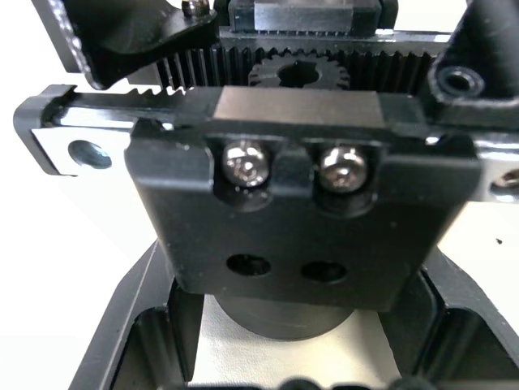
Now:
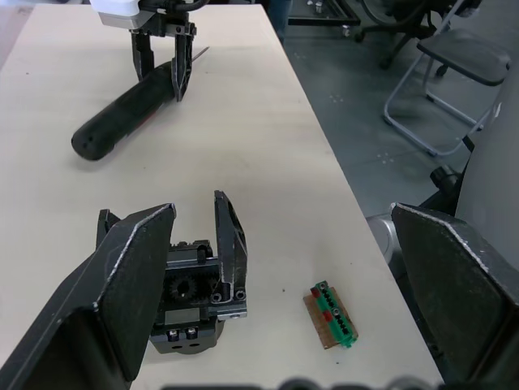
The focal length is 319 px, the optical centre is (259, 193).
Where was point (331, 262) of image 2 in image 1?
out of view
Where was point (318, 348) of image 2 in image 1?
out of view
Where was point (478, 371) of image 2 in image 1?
on the gripper
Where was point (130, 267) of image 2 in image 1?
on the gripper
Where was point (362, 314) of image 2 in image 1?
out of view
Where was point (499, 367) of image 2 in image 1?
on the gripper
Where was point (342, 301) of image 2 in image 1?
out of view
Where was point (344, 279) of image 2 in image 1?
out of view
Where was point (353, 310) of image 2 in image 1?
out of view
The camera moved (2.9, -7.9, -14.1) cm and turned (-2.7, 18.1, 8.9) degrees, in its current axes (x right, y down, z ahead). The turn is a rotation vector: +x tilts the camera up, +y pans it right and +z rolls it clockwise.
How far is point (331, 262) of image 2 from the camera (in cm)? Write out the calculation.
Match in image 1: out of view, so can't triangulate
Estimated depth ≈ 27.2 cm
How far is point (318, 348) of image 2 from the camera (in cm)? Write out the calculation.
Match in image 1: out of view, so can't triangulate
Estimated depth ≈ 22.8 cm
